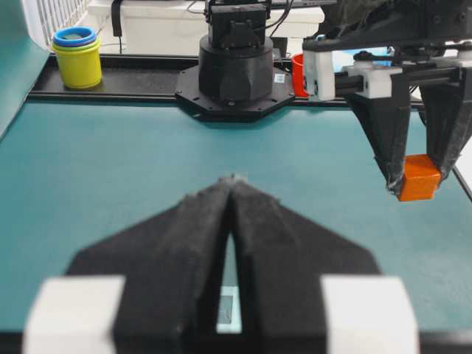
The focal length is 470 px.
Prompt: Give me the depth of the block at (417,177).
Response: approx. 31.7 centimeters

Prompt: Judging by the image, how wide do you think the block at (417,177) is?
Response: approx. 2.6 centimeters

